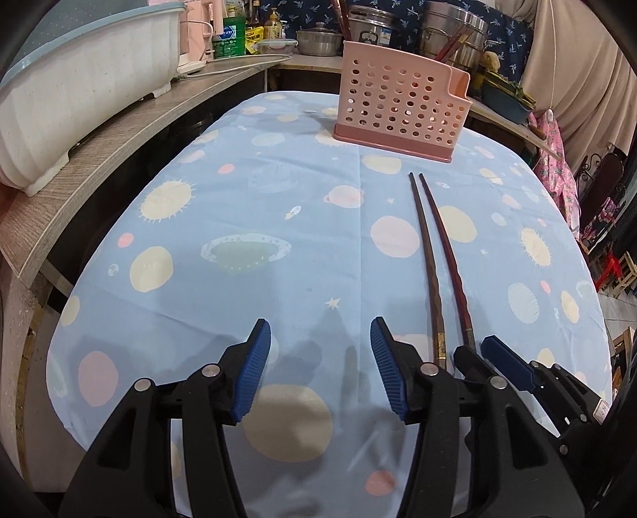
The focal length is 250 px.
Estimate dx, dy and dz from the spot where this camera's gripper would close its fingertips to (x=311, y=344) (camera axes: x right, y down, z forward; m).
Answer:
(-0.005, 0.021, 0.022)

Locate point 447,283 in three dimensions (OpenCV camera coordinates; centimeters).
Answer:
(10.8, 2.1, 18.6)

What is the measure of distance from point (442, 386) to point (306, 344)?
0.101m

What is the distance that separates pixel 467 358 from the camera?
5.06 inches

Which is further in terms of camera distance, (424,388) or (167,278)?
(167,278)

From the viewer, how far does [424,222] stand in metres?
0.223

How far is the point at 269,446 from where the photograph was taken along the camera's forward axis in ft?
0.363

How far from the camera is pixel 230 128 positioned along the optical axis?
32.4cm

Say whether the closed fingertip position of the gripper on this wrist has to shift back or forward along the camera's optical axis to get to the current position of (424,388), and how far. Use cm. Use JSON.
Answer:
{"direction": "back", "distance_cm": 6.2}

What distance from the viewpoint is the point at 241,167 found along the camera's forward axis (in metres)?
0.260

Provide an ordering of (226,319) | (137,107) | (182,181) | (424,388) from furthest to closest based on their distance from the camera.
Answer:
(137,107) > (182,181) > (226,319) > (424,388)

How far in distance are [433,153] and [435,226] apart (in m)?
0.156

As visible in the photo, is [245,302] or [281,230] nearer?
[245,302]

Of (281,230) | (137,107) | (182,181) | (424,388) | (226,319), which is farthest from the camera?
(137,107)

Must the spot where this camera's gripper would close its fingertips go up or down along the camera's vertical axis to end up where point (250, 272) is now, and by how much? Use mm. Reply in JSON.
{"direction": "up", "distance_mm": 24}

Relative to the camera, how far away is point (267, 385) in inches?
5.28

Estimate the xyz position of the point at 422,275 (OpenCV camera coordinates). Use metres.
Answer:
(0.085, 0.014, 0.190)

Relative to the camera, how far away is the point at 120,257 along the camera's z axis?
17.6 centimetres

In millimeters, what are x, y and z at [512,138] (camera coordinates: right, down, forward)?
(751, -463, 640)

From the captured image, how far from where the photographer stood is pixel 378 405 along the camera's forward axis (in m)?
0.130

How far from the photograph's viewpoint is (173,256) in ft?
0.601

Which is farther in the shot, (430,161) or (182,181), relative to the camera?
(430,161)

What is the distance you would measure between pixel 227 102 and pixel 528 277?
0.700 metres

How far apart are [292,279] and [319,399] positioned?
88 mm

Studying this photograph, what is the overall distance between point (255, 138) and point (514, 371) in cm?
38.1

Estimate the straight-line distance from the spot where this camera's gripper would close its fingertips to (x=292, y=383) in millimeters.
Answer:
46

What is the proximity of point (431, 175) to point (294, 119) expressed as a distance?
0.231 meters
